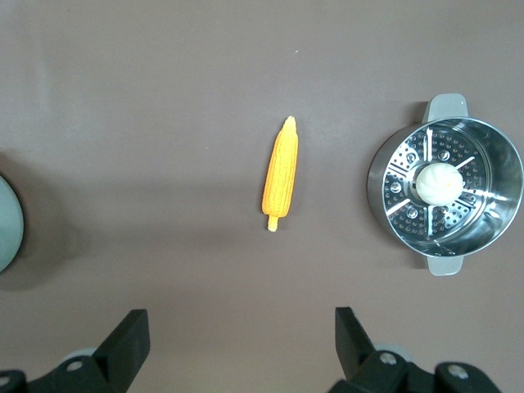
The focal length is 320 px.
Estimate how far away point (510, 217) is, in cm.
55.1
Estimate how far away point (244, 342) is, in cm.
64.5
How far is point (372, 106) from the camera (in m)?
0.579
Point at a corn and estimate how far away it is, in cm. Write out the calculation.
Location: (279, 180)
Edge pixels: (271, 231), (291, 116)
Apparent size = √((291 − 271)² + (231 − 116)²) = 117 px
Real size ≈ 21.0 cm
Depth = focal length × real size ÷ apparent size = 320 × 21.0 ÷ 117 = 57.4 cm
